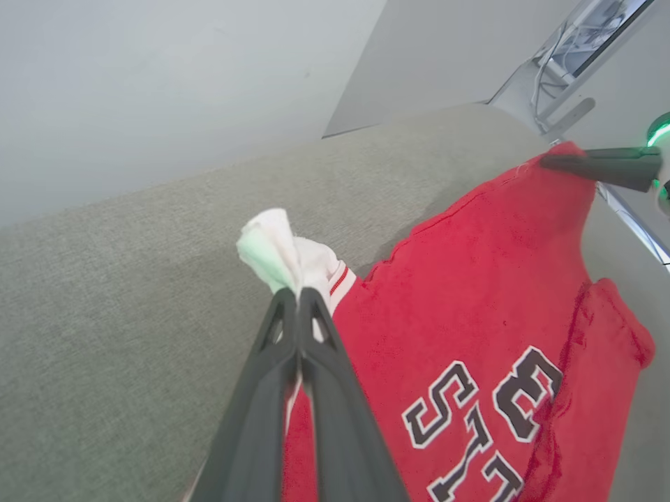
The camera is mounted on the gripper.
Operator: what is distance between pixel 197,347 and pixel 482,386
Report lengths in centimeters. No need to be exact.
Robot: The straight-line distance between pixel 197,347 and pixel 482,386 is 20cm.
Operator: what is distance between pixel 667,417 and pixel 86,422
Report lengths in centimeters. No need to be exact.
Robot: The straight-line distance between pixel 667,417 and pixel 86,422 is 52cm.
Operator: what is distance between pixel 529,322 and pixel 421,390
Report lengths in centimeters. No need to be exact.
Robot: The straight-line distance between pixel 529,322 and pixel 421,390 is 13cm.
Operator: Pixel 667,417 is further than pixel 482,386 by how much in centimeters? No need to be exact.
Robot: Behind pixel 482,386, at a greater camera distance, sits pixel 667,417, by 11cm.
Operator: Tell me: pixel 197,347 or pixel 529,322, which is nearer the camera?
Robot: Between pixel 529,322 and pixel 197,347, the nearer to the camera turns out to be pixel 197,347.
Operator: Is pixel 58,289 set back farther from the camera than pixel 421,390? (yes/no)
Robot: No
